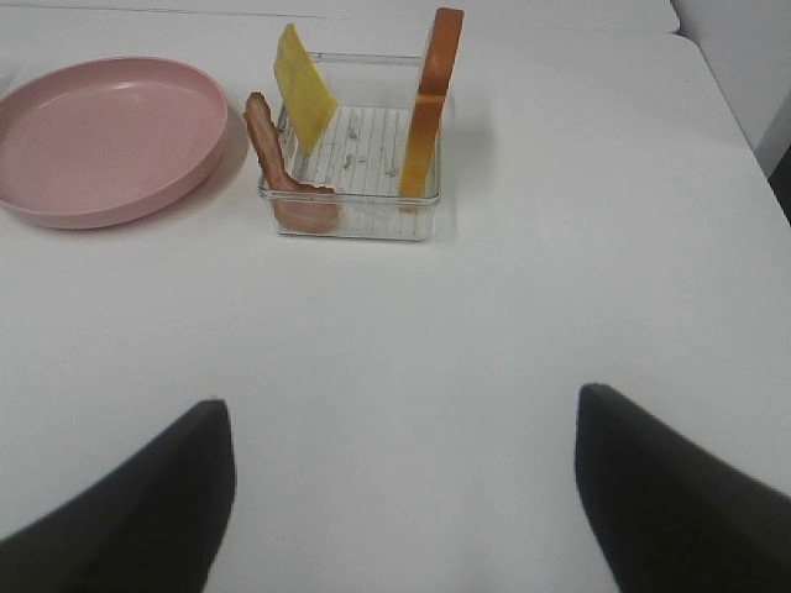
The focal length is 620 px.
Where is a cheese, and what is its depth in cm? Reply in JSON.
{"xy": [304, 101], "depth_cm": 53.3}
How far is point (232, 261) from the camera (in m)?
0.463
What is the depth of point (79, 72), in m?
0.574
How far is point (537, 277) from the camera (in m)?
0.454
